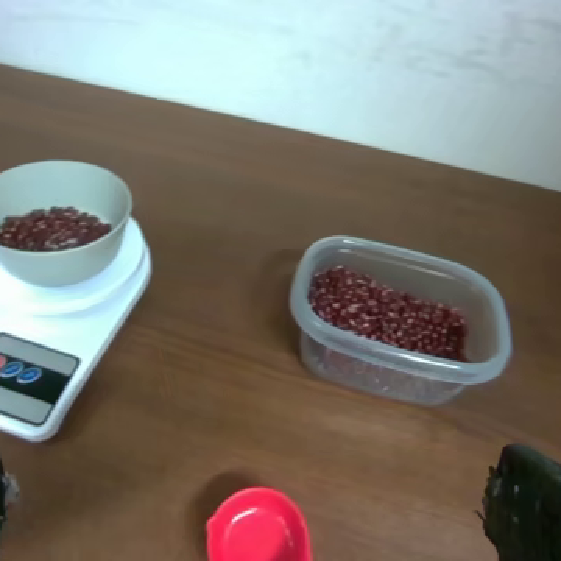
Prompt: the scoop near <259, 532> relative to the jaws, all three axes please
[centimetres]
Response: Right by 0.3 cm, then down by 19.6 cm, then forward by 14.4 cm.

Prompt: What direction, left or right, puts the gripper in line with the scale bowl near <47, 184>?
Response: Left.

Prompt: Along the approach vector, what's the offset from the TCP to the scale bowl (centimetres)?
Response: 35.9 cm.

